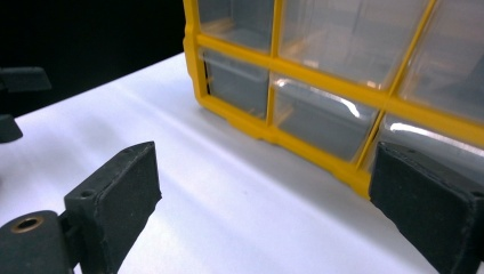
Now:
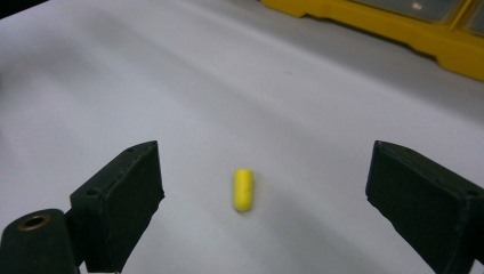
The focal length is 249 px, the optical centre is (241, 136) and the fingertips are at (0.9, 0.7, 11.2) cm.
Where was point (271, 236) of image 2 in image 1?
out of view
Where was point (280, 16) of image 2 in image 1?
[242, 137]
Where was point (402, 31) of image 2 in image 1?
[326, 164]
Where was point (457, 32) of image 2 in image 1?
[361, 171]
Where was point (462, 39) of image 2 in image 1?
[364, 177]
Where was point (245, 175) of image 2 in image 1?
out of view
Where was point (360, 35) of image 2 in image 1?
[300, 160]
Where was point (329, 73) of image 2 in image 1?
[275, 195]
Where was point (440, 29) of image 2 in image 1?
[350, 167]
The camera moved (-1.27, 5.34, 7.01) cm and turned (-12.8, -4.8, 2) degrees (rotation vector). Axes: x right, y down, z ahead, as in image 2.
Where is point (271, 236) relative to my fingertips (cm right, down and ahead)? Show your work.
Match in image 1: out of view, so can't triangulate
Estimated depth ~ 13.9 cm
Right of the camera = (x - centre x) * depth / focal length = (271 - 241) * 13.9 / 249 = 1.7 cm
Down from the camera = (y - centre y) * depth / focal length = (236 - 136) * 13.9 / 249 = 5.6 cm
Offset = (right, down, depth) - fingertips = (1.7, 5.6, 13.9) - (0.9, 0.7, 11.2) = (0.8, 4.9, 2.7) cm
Between the fingers? no
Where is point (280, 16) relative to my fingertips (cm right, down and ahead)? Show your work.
Match in image 1: (242, 137)
Lens distortion: small
With the camera's turn undone = (242, 137) rotated by (12.8, 4.8, -2) degrees = (262, 80)
Disparity in y = 80 - 16 = 64 px
Pixels from centre = 80 - 136 = -56 px
Depth = (focal length * move down - pixels from centre * move ahead) / disparity = (249 * 5.34 - (-56) * 7.01) / 64 = (1329.66 - (-392.56)) / 64 = 1722.22 / 64 = 26.9 cm
Right of the camera = (x - centre x) * depth / focal length = (280 - 241) * 26.9 / 249 = 4.2 cm
Down from the camera = (y - centre y) * depth / focal length = (16 - 136) * 26.9 / 249 = -13.0 cm
Offset = (right, down, depth) - fingertips = (4.2, -13.0, 26.9) - (0.9, 0.7, 11.2) = (3.3, -13.7, 15.7) cm
Between the fingers? no
